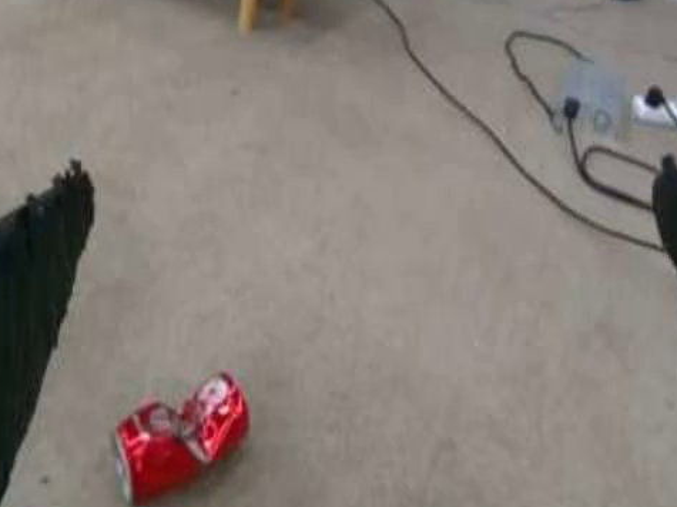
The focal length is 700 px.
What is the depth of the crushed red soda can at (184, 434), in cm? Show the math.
Actual span: about 12.5 cm
Edges: (116, 466), (247, 406)
Span in the image = sqrt((247 - 116)^2 + (466 - 406)^2) = 144 px
Distance = focal length * actual span / span in the image = 700 * 12.5 / 144 = 60.8 cm
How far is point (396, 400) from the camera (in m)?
0.772
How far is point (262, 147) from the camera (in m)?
1.157
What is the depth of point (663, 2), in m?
2.479
